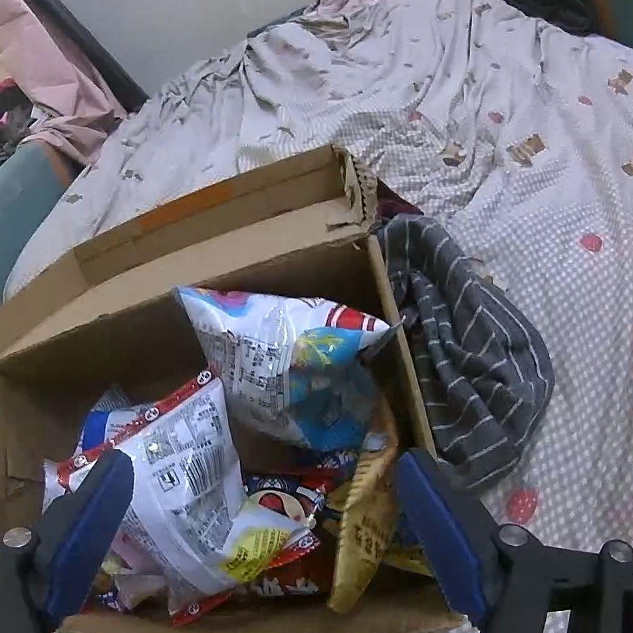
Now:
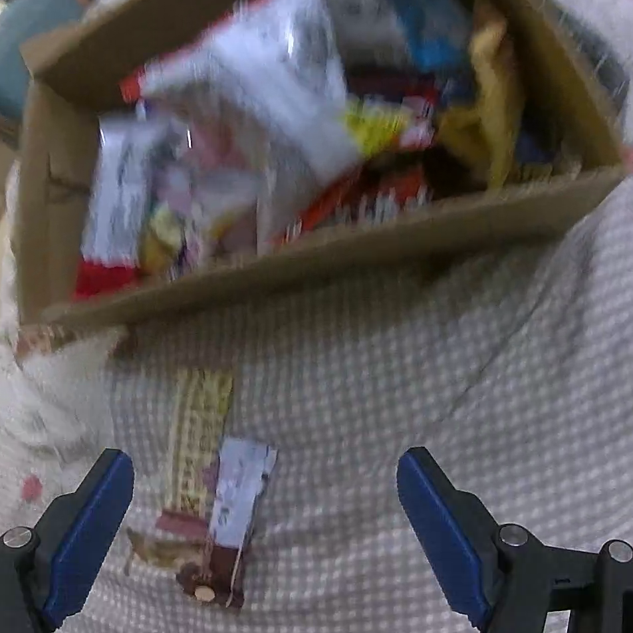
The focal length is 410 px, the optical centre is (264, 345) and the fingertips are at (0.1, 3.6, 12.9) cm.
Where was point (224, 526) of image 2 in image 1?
out of view
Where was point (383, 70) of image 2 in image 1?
[286, 447]
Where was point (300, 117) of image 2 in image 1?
[189, 563]
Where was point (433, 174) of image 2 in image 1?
[310, 570]
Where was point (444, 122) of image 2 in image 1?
[325, 526]
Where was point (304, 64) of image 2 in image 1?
[196, 507]
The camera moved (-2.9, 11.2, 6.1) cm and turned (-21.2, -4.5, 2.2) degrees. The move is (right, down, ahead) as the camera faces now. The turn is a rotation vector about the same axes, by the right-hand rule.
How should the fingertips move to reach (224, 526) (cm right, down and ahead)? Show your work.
In image 1: out of view, so can't triangulate
Depth ≈ 18.8 cm
Right of the camera ≈ -2.0 cm
Down from the camera ≈ 8.9 cm
From the fingertips = (right, down, depth) - fingertips = (-2.0, 8.9, 18.8) - (0.1, 3.6, 12.9) = (-2.1, 5.3, 5.9) cm
Is that point where the fingertips would close? no
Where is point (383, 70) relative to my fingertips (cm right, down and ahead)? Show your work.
In image 1: (286, 447)
Lens distortion: too large to triangulate
Depth ≈ 16.8 cm
Right of the camera ≈ 6.0 cm
Down from the camera ≈ -14.0 cm
From the fingertips = (right, down, depth) - fingertips = (6.0, -14.0, 16.8) - (0.1, 3.6, 12.9) = (5.9, -17.6, 3.9) cm
Is that point where the fingertips would close? no
